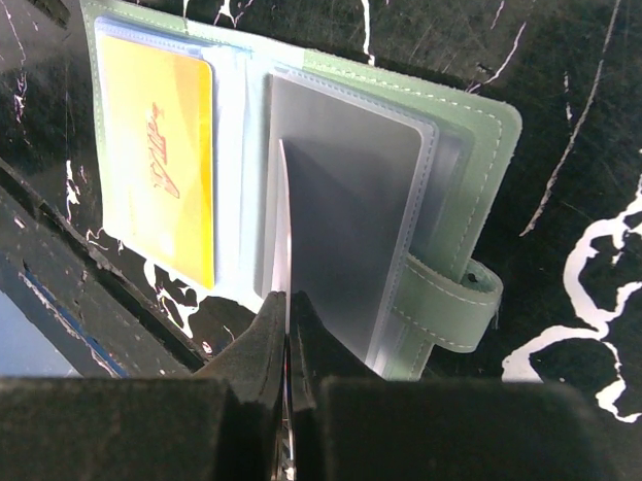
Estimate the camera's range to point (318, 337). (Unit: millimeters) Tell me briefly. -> The depth of point (318, 337) is 102 millimeters.
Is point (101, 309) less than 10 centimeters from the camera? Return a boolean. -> False
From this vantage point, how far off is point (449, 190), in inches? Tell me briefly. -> The z-distance from the camera to point (449, 190) is 4.5 inches.
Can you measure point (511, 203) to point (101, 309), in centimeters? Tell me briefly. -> The straight-line distance between point (511, 203) and point (101, 309) is 25.5 centimeters.
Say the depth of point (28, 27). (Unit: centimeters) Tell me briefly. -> From where the picture was taken, point (28, 27) is about 19.1 centimeters away.
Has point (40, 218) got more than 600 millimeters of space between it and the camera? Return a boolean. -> False
